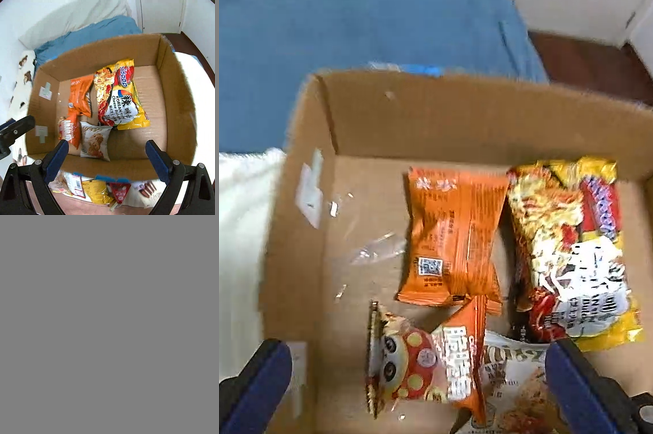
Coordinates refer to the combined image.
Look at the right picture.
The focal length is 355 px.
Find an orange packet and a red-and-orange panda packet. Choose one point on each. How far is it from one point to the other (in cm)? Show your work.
Orange packet: at (455, 238), depth: about 23.8 cm
Red-and-orange panda packet: at (426, 364), depth: about 19.4 cm
Difference in the image plane: about 7.5 cm
Depth difference = 23.8 - 19.4 = 4.4 cm
Total distance = sqrt(difference in the image plane^2 + depth difference^2) = sqrt(7.5^2 + 4.4^2) = 8.7 cm
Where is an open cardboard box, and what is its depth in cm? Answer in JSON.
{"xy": [501, 117], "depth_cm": 22.4}
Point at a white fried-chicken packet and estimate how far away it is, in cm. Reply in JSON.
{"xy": [512, 392], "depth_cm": 20.6}
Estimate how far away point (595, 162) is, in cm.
25.7
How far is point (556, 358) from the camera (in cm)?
9.5
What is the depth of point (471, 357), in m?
0.200
